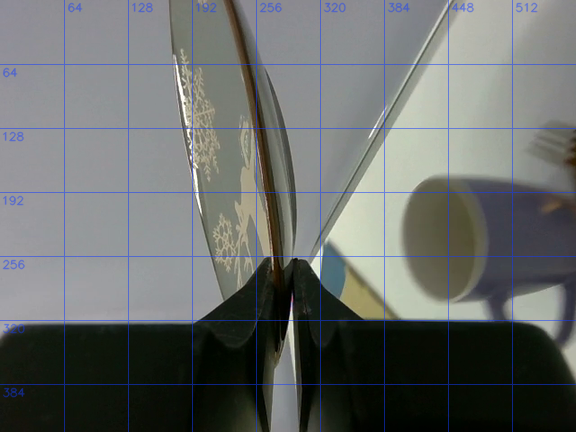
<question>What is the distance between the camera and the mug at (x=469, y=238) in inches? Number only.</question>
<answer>9.9</answer>
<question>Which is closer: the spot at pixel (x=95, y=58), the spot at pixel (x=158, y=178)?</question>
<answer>spot at pixel (x=95, y=58)</answer>
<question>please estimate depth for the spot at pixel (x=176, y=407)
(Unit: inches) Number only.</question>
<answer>1.3</answer>
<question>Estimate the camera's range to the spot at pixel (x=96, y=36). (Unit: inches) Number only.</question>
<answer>14.1</answer>
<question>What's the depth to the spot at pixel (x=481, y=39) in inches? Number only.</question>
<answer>13.1</answer>
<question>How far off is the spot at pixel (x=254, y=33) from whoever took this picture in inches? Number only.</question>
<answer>15.0</answer>
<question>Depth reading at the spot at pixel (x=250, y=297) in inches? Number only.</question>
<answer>3.8</answer>
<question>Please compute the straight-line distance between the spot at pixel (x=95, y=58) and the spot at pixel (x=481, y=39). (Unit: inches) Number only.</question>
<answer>15.5</answer>
